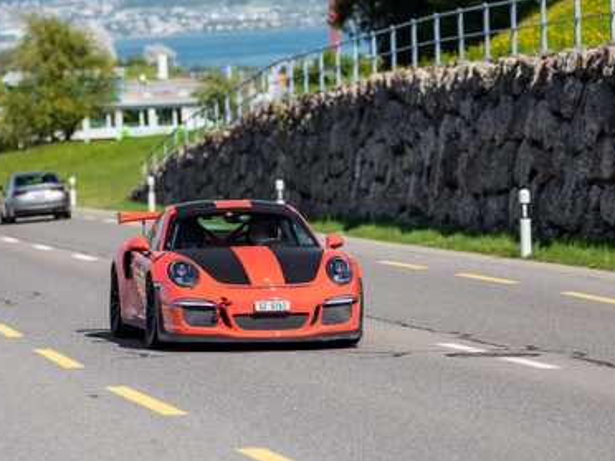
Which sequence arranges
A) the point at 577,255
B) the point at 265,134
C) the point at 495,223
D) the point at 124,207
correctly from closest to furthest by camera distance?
1. the point at 577,255
2. the point at 495,223
3. the point at 265,134
4. the point at 124,207

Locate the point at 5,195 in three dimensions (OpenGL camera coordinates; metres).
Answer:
(-8.83, 1.02, -37.15)

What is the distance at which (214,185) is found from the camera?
40.3 metres

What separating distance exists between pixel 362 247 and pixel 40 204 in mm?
15683

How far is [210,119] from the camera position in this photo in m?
43.1

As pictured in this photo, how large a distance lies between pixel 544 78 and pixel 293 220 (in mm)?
9419

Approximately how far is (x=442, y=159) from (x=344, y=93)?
19.0 ft

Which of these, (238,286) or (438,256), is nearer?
(238,286)

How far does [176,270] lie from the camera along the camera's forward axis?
10868mm

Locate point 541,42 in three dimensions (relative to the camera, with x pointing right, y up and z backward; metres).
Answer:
(3.90, 3.15, -21.69)

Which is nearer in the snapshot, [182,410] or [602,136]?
[182,410]

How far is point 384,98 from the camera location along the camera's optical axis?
26731 millimetres

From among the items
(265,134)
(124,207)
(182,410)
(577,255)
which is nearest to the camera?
(182,410)

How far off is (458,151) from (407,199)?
255 cm

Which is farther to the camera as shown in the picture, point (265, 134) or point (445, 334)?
point (265, 134)

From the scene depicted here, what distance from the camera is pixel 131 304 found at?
11.9 m

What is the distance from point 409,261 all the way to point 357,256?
139 centimetres

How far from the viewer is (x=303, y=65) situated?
109ft

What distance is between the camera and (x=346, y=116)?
29040mm

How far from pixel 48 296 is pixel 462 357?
25.3 ft

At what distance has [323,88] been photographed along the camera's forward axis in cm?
3138

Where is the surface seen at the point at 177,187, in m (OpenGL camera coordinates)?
(-4.53, 1.50, -44.61)

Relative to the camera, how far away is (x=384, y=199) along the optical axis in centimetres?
2689
